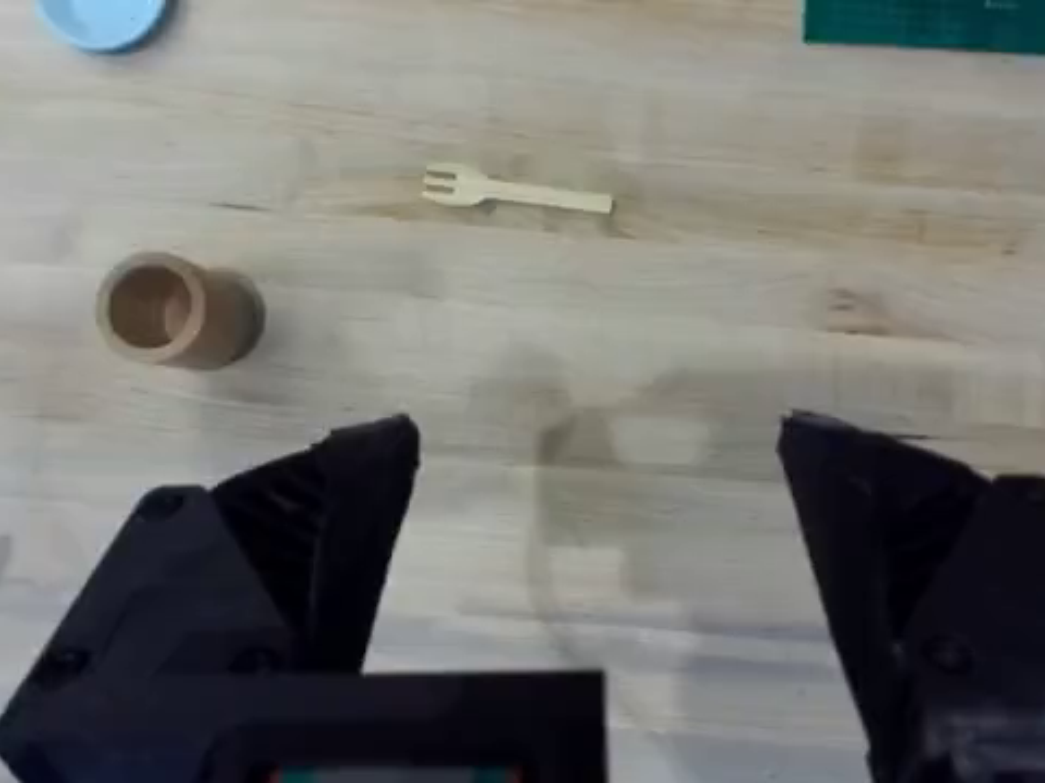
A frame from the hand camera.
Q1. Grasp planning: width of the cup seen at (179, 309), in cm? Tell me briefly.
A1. To grasp the cup seen at (179, 309), the gripper must open about 5.5 cm.

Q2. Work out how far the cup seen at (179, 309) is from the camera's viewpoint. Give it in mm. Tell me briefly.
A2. Seen from the camera, the cup seen at (179, 309) lies at a depth of 443 mm.

